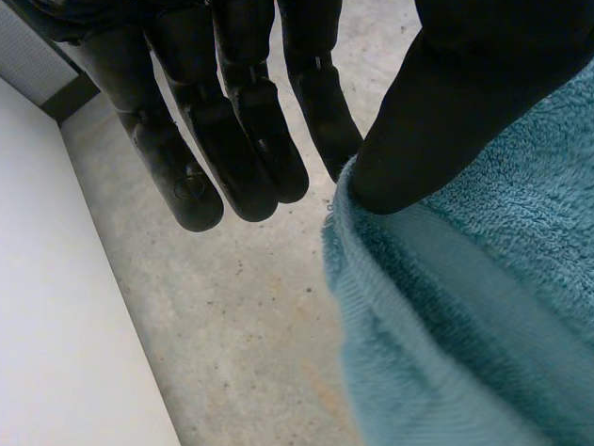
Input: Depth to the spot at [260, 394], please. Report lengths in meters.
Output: Roughly 0.536 m from the viewpoint.
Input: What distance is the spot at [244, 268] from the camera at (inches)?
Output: The depth is 24.8 in.
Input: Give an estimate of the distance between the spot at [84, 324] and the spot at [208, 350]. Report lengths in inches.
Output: Roughly 7.5 in.
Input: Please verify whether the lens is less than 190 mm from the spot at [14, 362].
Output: No.
